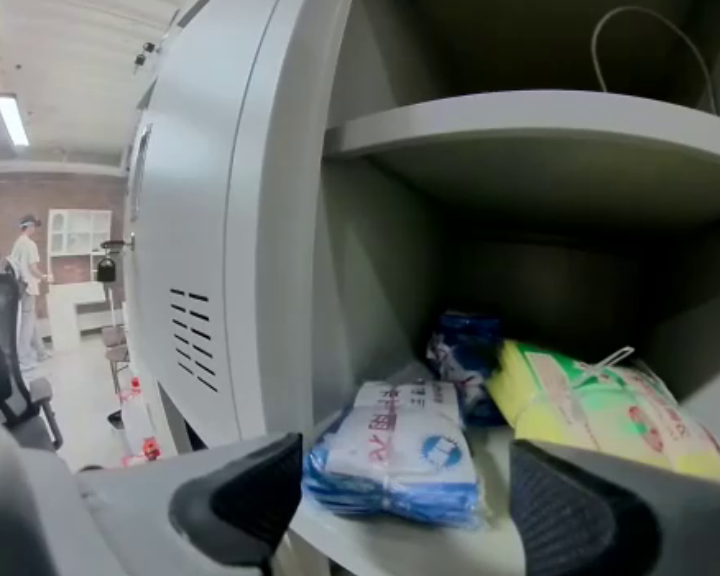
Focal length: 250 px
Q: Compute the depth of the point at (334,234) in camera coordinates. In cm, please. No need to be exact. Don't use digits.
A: eighteen centimetres
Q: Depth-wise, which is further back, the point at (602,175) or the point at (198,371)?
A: the point at (198,371)
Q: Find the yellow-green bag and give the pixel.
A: (607,405)
